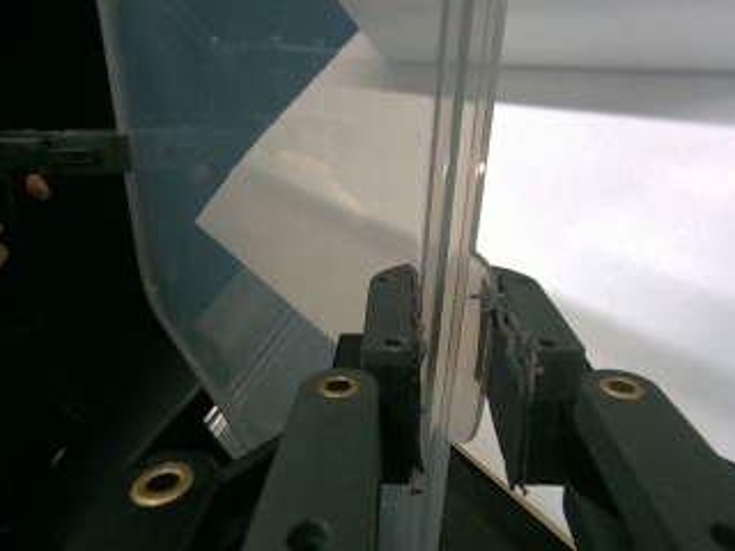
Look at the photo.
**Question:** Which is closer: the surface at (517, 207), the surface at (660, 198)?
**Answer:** surface at (660, 198)

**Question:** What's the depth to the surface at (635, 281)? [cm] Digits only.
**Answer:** 16.7

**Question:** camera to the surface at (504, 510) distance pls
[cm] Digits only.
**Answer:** 15.3

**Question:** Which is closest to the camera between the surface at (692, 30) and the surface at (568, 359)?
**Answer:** surface at (568, 359)

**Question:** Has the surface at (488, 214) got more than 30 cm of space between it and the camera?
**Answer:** no

